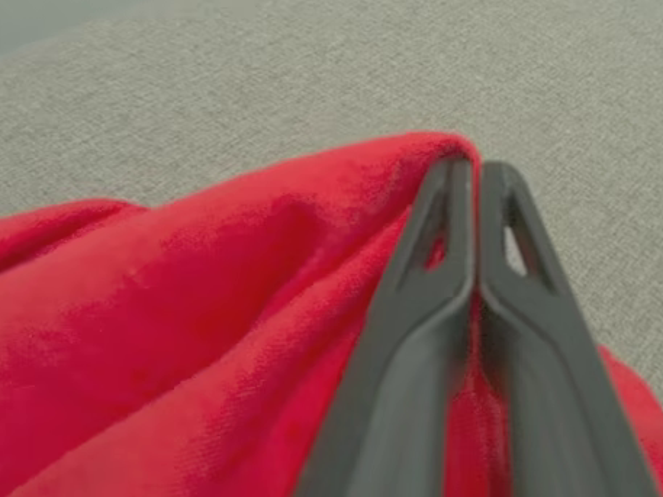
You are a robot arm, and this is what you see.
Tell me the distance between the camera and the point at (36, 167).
Roughly 22.6 centimetres.

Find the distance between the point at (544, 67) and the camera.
Roughly 28.1 centimetres.

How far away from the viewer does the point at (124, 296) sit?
Roughly 13.8 centimetres.

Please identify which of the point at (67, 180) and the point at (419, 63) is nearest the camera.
The point at (67, 180).

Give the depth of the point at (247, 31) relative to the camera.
Roughly 28.2 centimetres.

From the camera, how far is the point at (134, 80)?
Roughly 25.6 centimetres.

